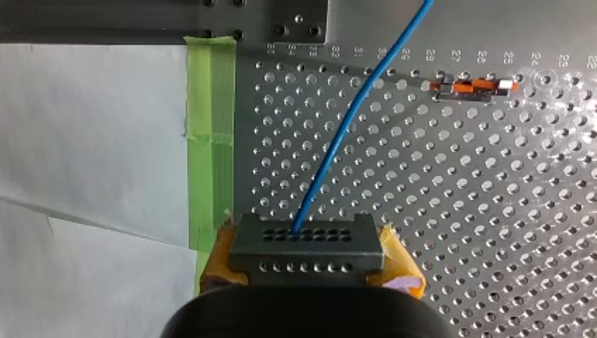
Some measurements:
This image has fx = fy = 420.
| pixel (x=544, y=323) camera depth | 37.6 centimetres |
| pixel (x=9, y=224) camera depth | 52.3 centimetres |
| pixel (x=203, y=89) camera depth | 41.2 centimetres |
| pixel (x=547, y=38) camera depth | 33.0 centimetres |
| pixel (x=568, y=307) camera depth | 36.9 centimetres |
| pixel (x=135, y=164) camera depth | 45.2 centimetres |
